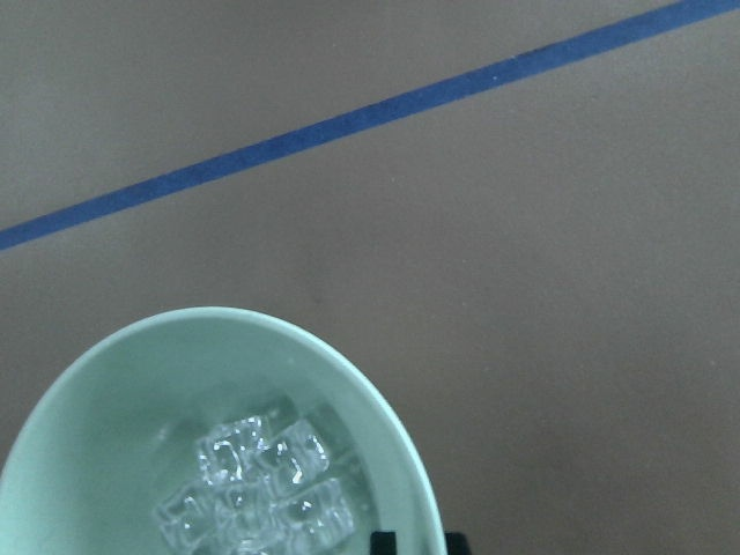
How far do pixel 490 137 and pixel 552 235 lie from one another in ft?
0.141

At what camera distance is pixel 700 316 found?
168mm

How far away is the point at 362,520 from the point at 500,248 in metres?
0.104

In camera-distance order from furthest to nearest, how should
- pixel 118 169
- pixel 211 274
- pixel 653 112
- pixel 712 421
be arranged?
1. pixel 118 169
2. pixel 211 274
3. pixel 653 112
4. pixel 712 421

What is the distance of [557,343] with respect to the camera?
0.177 metres

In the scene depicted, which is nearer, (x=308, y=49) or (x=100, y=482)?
(x=100, y=482)

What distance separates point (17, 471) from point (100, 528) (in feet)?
0.115

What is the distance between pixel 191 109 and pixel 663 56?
186mm

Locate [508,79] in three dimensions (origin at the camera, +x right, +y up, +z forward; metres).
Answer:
(0.051, 0.073, 0.199)

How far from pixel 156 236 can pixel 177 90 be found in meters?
0.067

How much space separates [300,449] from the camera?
0.616 ft

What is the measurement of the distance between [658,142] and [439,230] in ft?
0.259

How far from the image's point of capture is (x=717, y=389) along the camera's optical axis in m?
0.163

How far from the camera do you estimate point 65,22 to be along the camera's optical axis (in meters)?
0.264

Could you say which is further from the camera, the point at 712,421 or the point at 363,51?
the point at 363,51

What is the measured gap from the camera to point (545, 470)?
0.561 ft

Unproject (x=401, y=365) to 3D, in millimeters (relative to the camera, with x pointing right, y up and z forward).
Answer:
(11, -32, 189)

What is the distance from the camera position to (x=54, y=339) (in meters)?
0.229

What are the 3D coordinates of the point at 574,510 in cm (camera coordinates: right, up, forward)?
(6.3, -7.3, 16.7)

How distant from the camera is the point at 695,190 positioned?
17.5cm

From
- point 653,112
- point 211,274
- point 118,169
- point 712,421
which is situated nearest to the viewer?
point 712,421

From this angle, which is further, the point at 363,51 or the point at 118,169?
the point at 118,169

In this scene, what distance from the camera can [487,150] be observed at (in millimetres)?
195
